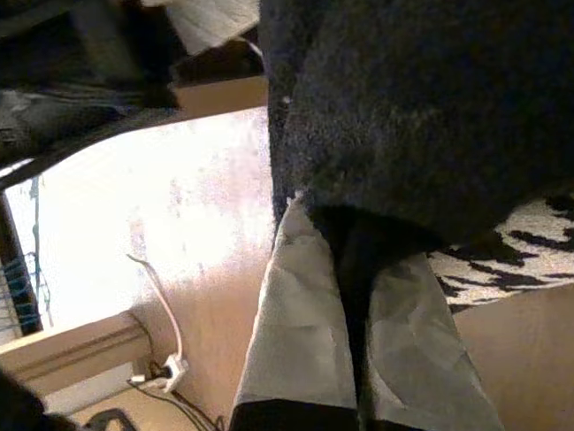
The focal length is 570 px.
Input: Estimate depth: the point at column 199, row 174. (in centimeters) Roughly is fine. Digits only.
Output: 120
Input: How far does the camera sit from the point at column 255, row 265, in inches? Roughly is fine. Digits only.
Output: 43
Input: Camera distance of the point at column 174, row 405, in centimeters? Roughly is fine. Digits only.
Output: 166
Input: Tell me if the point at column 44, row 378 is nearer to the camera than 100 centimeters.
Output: no
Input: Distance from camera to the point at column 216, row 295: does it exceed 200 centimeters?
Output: no
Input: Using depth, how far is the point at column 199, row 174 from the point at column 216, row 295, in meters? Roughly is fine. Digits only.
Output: 0.27
